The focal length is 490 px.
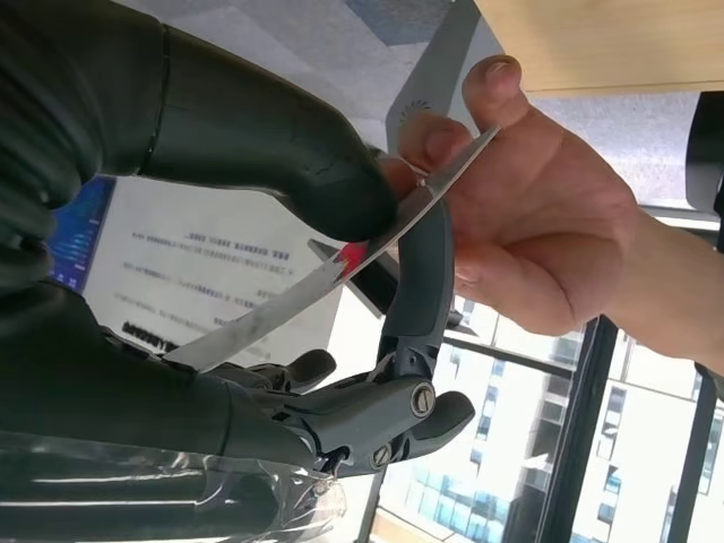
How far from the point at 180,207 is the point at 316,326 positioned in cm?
192.1

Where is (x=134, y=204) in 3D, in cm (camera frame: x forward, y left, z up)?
(476.3, 217.3, 64.3)

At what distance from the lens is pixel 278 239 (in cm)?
357.4

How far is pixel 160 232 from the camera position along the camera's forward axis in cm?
442.3

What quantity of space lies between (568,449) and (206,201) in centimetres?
333.3

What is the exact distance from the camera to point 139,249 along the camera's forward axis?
4.549 metres

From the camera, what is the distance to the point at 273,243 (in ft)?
11.784

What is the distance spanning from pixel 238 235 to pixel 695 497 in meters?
3.522

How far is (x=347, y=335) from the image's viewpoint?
129.18 inches

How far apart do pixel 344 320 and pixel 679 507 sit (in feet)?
7.743

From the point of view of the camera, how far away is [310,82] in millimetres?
2476

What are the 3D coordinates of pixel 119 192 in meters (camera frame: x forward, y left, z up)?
(4.972, 2.412, 0.784)

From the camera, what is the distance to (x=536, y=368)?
11.626 ft

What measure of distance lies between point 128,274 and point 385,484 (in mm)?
2967

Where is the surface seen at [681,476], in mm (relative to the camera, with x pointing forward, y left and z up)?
(2843, -1956, -1258)

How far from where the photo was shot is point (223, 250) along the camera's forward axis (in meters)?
3.882

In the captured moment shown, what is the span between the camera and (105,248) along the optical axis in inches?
192.56
